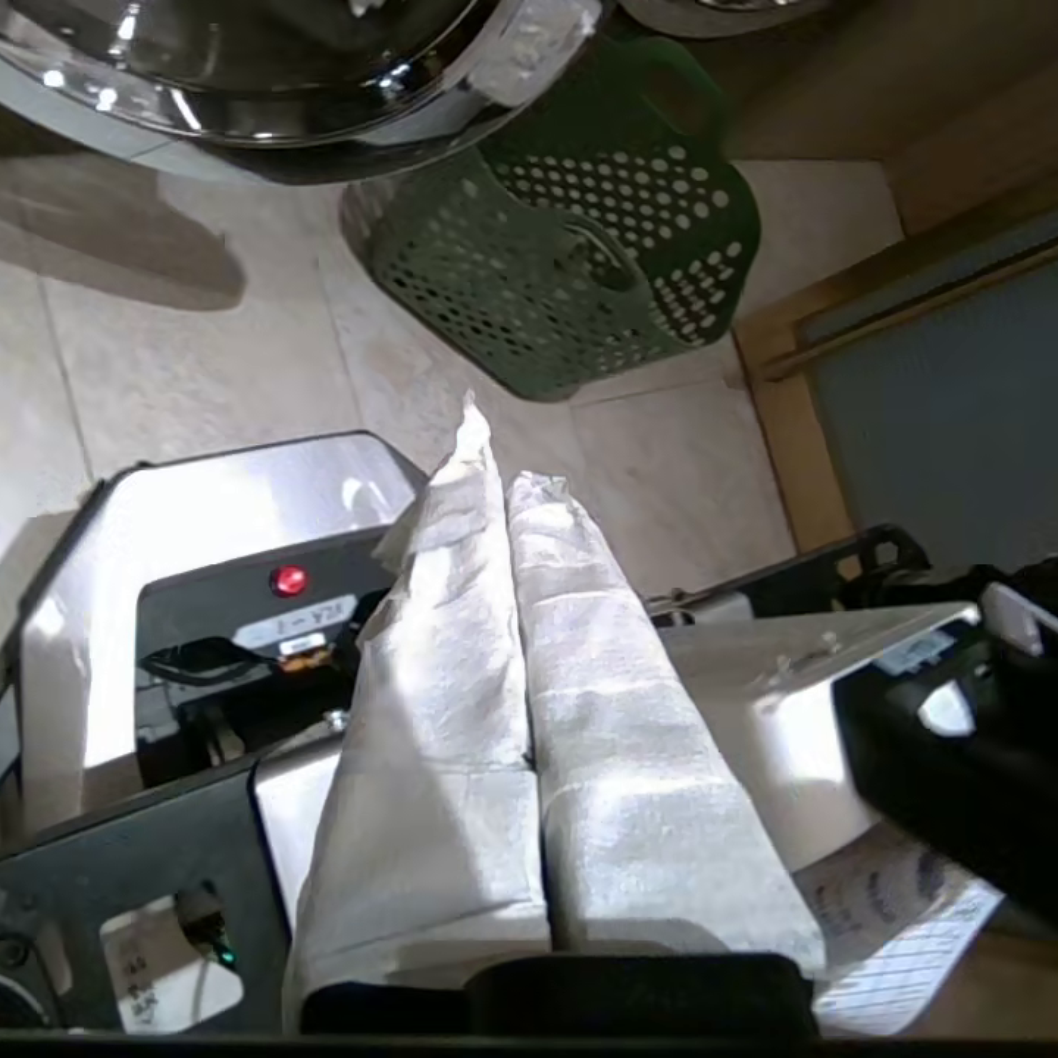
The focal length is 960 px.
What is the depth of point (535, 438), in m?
1.329
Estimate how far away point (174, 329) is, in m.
1.105
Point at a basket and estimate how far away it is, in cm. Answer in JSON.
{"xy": [562, 249], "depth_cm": 100.4}
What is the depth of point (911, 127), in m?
1.725
